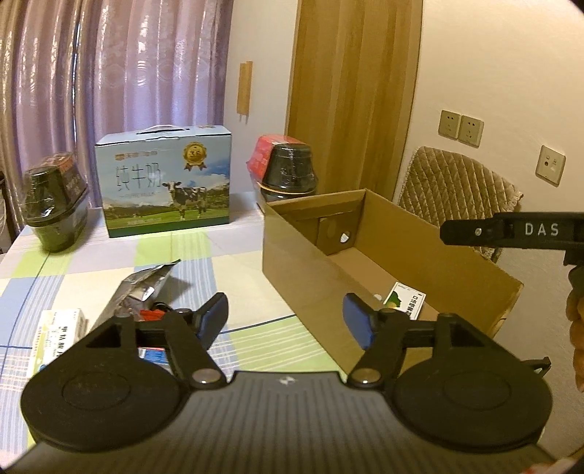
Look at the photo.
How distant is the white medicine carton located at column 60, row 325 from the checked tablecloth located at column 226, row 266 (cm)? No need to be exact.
approx. 30 cm

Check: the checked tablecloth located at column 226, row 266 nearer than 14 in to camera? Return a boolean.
false

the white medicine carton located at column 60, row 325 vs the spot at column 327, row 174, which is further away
the spot at column 327, row 174

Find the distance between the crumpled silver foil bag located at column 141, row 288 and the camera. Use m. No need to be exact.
approx. 0.32 m

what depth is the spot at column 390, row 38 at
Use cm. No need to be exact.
approx. 69 cm

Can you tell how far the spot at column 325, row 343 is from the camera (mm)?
approx. 322 mm

